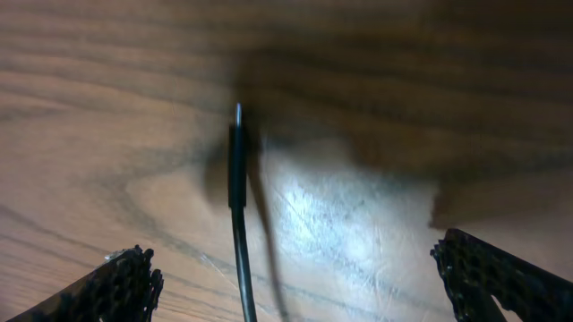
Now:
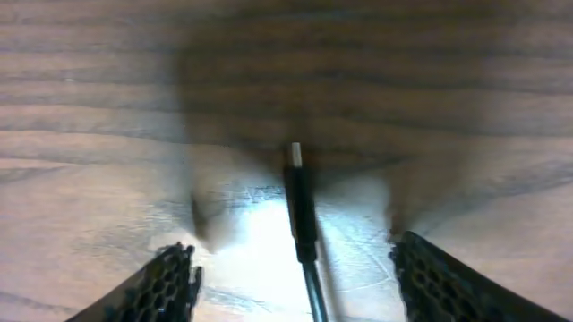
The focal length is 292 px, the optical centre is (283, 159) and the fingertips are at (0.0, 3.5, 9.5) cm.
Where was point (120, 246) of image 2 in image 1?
[105, 185]
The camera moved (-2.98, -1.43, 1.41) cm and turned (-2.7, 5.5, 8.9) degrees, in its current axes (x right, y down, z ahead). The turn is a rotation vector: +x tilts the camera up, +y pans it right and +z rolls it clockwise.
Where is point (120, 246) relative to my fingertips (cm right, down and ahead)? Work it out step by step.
Match in image 1: (105, 185)
Lens distortion: small
Without the rotation = (105, 185) rotated by (2.7, -5.5, -8.9) degrees = (71, 204)
Parallax in x = 71 - 120 = -49 px
Pixels from centre = 71 - 283 = -212 px
Depth = (focal length * move right - pixels from centre * move ahead) / parallax = (292 * (-2.98) - (-212) * 1.41) / (-49) = (-870.16 - (-298.92)) / (-49) = -571.24 / (-49) = 11.7 cm
Right of the camera = (x - centre x) * depth / focal length = (120 - 283) * 11.7 / 292 = -6.5 cm
Down from the camera = (y - centre y) * depth / focal length = (246 - 159) * 11.7 / 292 = 3.5 cm
From the fingertips = (right, down, depth) - fingertips = (-6.5, 3.5, 11.7) - (0.0, 3.5, 9.5) = (-6.5, 0.0, 2.2) cm
Between the fingers? no
